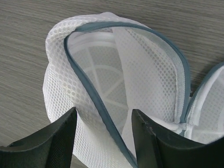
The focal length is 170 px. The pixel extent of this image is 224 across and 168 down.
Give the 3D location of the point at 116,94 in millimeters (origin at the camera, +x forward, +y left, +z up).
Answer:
(231, -6, -14)

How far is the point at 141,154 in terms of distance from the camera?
111 mm

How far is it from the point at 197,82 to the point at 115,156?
127 millimetres

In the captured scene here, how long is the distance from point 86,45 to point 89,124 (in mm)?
111

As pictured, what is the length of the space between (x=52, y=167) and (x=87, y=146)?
0.115m

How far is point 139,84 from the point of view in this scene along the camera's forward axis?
0.198 meters

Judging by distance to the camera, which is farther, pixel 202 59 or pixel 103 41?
pixel 103 41

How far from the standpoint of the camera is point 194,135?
0.206 meters

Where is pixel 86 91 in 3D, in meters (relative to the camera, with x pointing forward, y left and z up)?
(0.140, 0.021, -0.006)

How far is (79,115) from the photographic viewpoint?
6.01 inches

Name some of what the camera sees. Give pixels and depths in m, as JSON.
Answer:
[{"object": "laundry bag", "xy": [144, 73], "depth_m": 0.198}]

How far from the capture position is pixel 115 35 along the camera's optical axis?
7.80 inches

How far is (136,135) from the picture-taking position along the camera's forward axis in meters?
0.130

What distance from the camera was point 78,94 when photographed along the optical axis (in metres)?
0.141

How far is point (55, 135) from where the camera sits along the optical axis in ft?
0.290

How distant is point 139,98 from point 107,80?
0.054 metres

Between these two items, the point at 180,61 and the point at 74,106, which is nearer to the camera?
the point at 74,106
